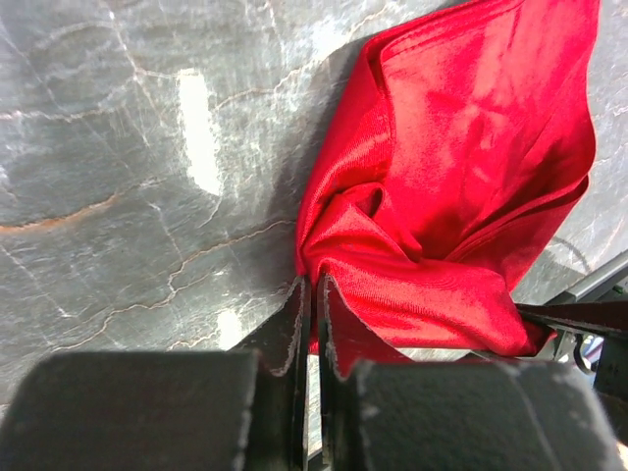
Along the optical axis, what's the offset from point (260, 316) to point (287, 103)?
-1.2 inches.
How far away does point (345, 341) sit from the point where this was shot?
3.3 inches.
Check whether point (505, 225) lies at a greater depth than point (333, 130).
Yes.
